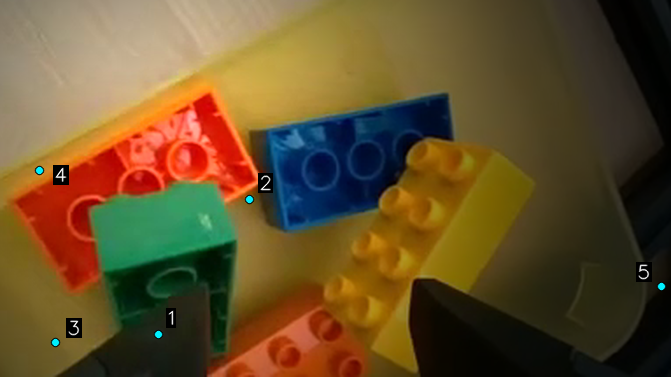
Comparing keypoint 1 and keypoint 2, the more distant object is keypoint 2.
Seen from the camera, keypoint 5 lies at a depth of 27.0 cm.
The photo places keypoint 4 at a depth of 14.9 cm.
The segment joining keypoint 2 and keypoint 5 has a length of 19.3 cm.
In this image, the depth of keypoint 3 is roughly 16.9 cm.
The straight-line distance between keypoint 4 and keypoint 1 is 9.5 cm.
